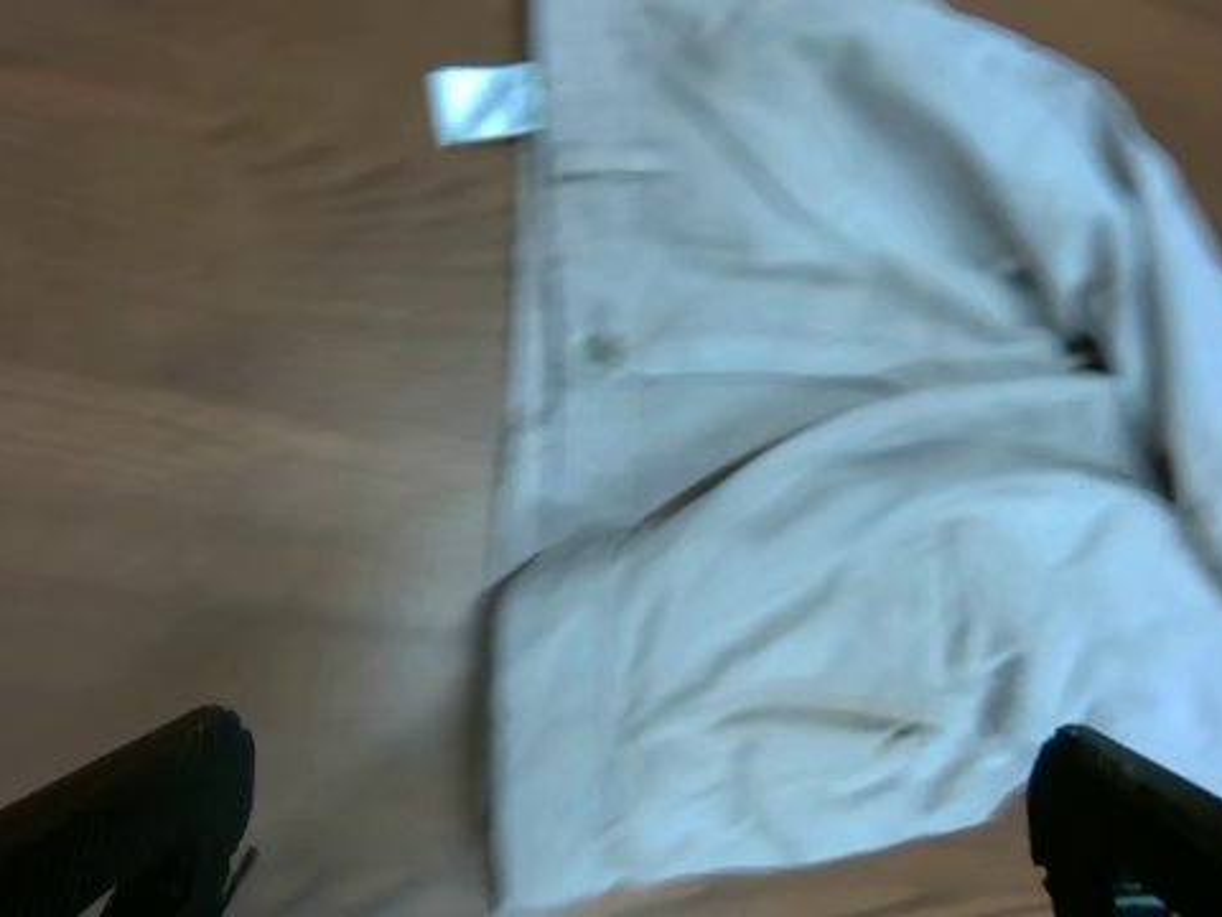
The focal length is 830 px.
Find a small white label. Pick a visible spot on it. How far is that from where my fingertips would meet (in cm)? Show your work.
Where the fingertips would meet: pixel (640, 752), depth ≈ 9.5 cm
Small white label: pixel (487, 103), depth ≈ 37.4 cm
Forward = object depth − fingertip depth = 37.4 − 9.5 = 27.9 cm
Right of the fingertips ≈ -7.2 cm
Down from the fingertips ≈ -19.6 cm
Distance = √(forward² + right² + down²) = √(27.9² + (-7.2)² + (-19.6)²) = 34.8 cm
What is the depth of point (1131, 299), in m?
0.410
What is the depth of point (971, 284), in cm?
42.6
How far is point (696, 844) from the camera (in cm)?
33.8
